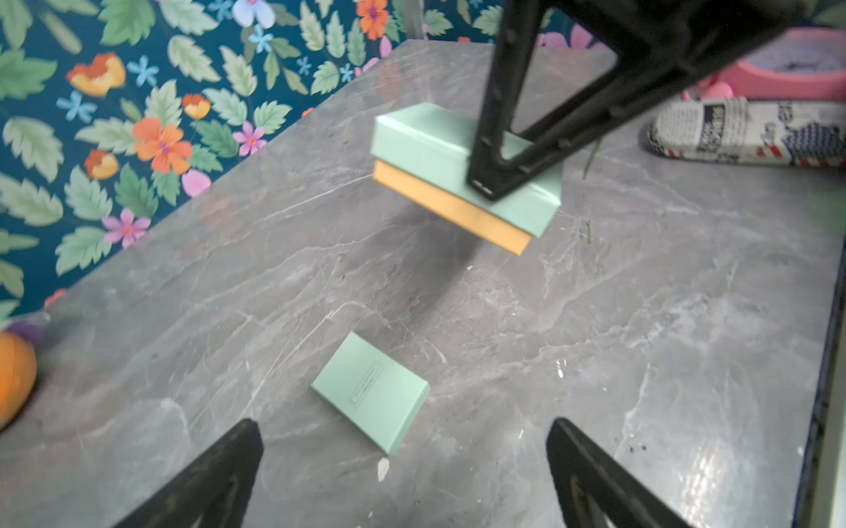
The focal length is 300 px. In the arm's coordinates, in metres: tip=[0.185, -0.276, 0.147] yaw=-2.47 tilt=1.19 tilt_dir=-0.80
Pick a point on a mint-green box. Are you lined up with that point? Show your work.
Mint-green box: at (434, 151)
Going straight down, the gripper lands at: (455, 486)
Offset right in the picture ≈ 0.020 m, after correcting for the viewing angle (in raw pixels, the point is left of the landing spot)
Offset up in the picture ≈ 0.090 m
Picture right, in the arm's axes = (cos(yaw), sin(yaw)) = (cos(-2.47), sin(-2.47)) = (-0.783, -0.622)
Picture up, in the arm's axes = (-sin(yaw), cos(yaw)) = (0.622, -0.783)
Move = offset right * picture right + offset up * picture up = 0.020 * (-0.783, -0.622) + 0.090 * (0.622, -0.783) = (0.040, -0.083) m
New position = tip + move = (0.185, -0.276) + (0.040, -0.083) = (0.225, -0.359) m
Distance to move = sqrt(0.040^2 + (-0.083)^2) = 0.092 m
Lined up (within 0.02 m)? 0.092 >= 0.02, so no
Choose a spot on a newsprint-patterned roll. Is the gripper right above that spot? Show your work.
Newsprint-patterned roll: at (750, 132)
Going straight down, the gripper lands at: (455, 486)
Offset right in the picture ≈ 0.300 m
Offset up in the picture ≈ 0.242 m
Picture right, in the arm's axes = (cos(yaw), sin(yaw)) = (cos(-2.47), sin(-2.47)) = (-0.783, -0.622)
Picture up, in the arm's axes = (-sin(yaw), cos(yaw)) = (0.622, -0.783)
Move = offset right * picture right + offset up * picture up = 0.300 * (-0.783, -0.622) + 0.242 * (0.622, -0.783) = (-0.084, -0.376) m
New position = tip + move = (0.185, -0.276) + (-0.084, -0.376) = (0.101, -0.652) m
Distance to move = sqrt((-0.084)^2 + (-0.376)^2) = 0.385 m
Lined up (within 0.02 m)? 0.385 >= 0.02, so no
